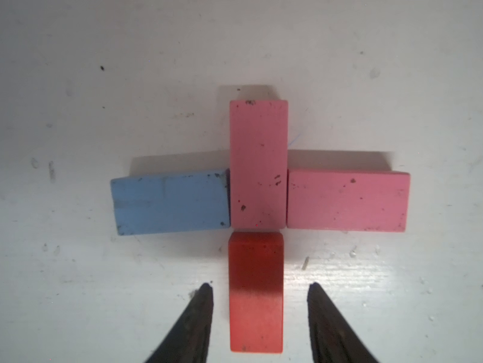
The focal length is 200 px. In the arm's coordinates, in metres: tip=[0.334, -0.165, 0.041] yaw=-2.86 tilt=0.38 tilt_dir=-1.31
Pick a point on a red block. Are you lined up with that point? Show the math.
Red block: at (254, 250)
Going straight down, the gripper lands at: (258, 276)
Gap right in the picture: about -0.002 m
Gap up in the picture: about 0.013 m
Picture right, in the arm's axes = (cos(yaw), sin(yaw)) = (cos(-2.86), sin(-2.86)) = (-0.961, -0.278)
Picture up, in the arm's axes = (-sin(yaw), cos(yaw)) = (0.278, -0.961)
Move = gap right * picture right + gap up * picture up = -0.002 * (-0.961, -0.278) + 0.013 * (0.278, -0.961) = (0.006, -0.012) m
Target = tip + move = (0.334, -0.165) + (0.006, -0.012) = (0.340, -0.177) m
Length of the move = sqrt(0.006^2 + (-0.012)^2) = 0.013 m
Lined up (within 0.02 m)? 0.013 < 0.02, so yes
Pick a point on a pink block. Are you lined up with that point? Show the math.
Pink block: at (258, 119)
Going straight down, the gripper lands at: (258, 276)
Gap right in the picture: about 0.000 m
Gap up in the picture: about 0.076 m
Picture right, in the arm's axes = (cos(yaw), sin(yaw)) = (cos(-2.86), sin(-2.86)) = (-0.961, -0.278)
Picture up, in the arm's axes = (-sin(yaw), cos(yaw)) = (0.278, -0.961)
Move = gap right * picture right + gap up * picture up = 0.000 * (-0.961, -0.278) + 0.076 * (0.278, -0.961) = (0.021, -0.073) m
Target = tip + move = (0.334, -0.165) + (0.021, -0.073) = (0.355, -0.238) m
Length of the move = sqrt(0.021^2 + (-0.073)^2) = 0.076 m
Lined up (within 0.02 m)? 0.076 >= 0.02, so no
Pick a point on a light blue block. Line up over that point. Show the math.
Light blue block: at (160, 203)
Going straight down, the gripper lands at: (258, 276)
Gap right in the picture: about -0.051 m
Gap up in the picture: about 0.038 m
Picture right, in the arm's axes = (cos(yaw), sin(yaw)) = (cos(-2.86), sin(-2.86)) = (-0.961, -0.278)
Picture up, in the arm's axes = (-sin(yaw), cos(yaw)) = (0.278, -0.961)
Move = gap right * picture right + gap up * picture up = -0.051 * (-0.961, -0.278) + 0.038 * (0.278, -0.961) = (0.060, -0.022) m
Target = tip + move = (0.334, -0.165) + (0.060, -0.022) = (0.394, -0.187) m
Length of the move = sqrt(0.060^2 + (-0.022)^2) = 0.064 m
Lined up to begin with (within 0.02 m)? 0.064 >= 0.02, so no
